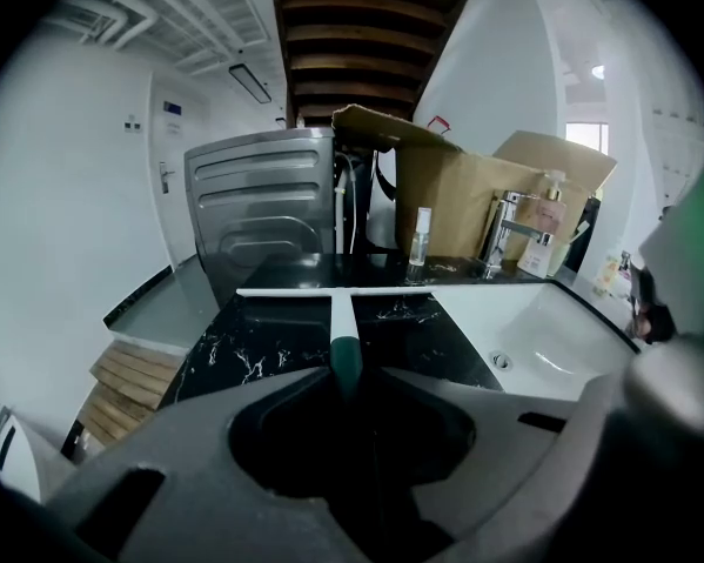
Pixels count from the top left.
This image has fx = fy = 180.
How far do you reckon the green handle at (343,357) is from the spot at (435,360)?
=> 9.4 centimetres.
Would you say the spot at (227,297) is behind the tap at (502,226), depth-wise, from the camera's view? True or false?
=> True.
What's the additional depth of the spot at (292,207) compared with the spot at (400,257)?
=> 14.0 centimetres.
Work out how far the spot at (435,360) is from the camera's viewpoint.
=> 14.6 centimetres.
Camera-wise, the green handle at (343,357) or the small spray bottle at (420,236), which is closer?
=> The green handle.
What's the camera-distance offset of the spot at (299,120) beyond the spot at (321,134)?
=> 71.6 centimetres.
How far is the spot at (299,120) to the small spray bottle at (420,236)?
=> 159.4 centimetres.
